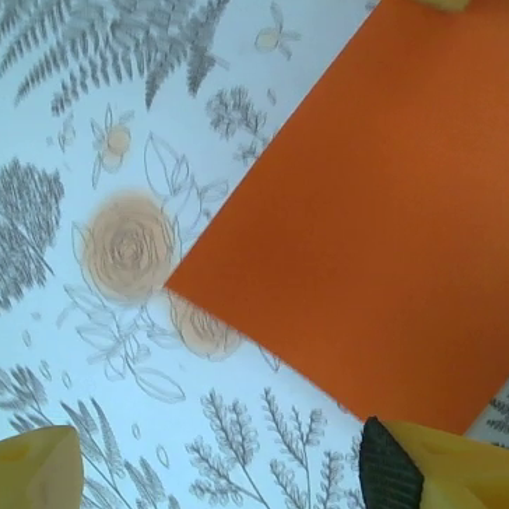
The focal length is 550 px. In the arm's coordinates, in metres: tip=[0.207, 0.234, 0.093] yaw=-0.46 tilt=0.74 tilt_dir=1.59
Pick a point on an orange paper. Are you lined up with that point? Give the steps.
Orange paper: at (467, 160)
Where the gripper would land if it went straight down: (325, 404)
Error right in the image ≈ 0.047 m
Error up in the image ≈ 0.068 m
Image right, in the arm's axes = (cos(yaw), sin(yaw)) = (cos(-0.46), sin(-0.46)) = (0.896, -0.444)
Image up, in the arm's axes = (-sin(yaw), cos(yaw)) = (0.444, 0.896)
Move = error right · image right + error up · image up = 0.047 · (0.896, -0.444) + 0.068 · (0.444, 0.896) = (0.072, 0.040) m
Goal = tip + move = (0.207, 0.234) + (0.072, 0.040) = (0.279, 0.274) m
Length of the move = √(0.072² + 0.040²) = 0.082 m
Lined up (within 0.02 m)? 0.082 ≥ 0.02, so no
